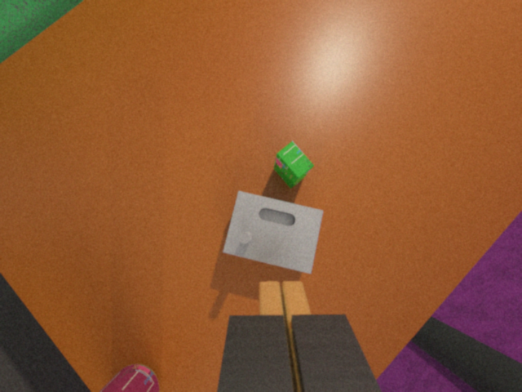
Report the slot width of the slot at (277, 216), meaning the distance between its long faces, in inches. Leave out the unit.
0.5
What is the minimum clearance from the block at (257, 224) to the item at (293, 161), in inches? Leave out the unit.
0.9
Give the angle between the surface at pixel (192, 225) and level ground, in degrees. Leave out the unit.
0
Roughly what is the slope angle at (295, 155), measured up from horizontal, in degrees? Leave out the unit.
0
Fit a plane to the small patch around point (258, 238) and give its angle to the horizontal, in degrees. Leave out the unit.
0
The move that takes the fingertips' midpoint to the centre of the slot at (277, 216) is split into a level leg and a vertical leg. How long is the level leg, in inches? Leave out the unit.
1.9
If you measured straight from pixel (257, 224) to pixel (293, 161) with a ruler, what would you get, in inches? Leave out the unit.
2.9
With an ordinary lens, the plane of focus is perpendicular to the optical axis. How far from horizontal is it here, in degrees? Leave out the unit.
8
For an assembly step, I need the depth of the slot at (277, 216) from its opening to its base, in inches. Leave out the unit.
0.7
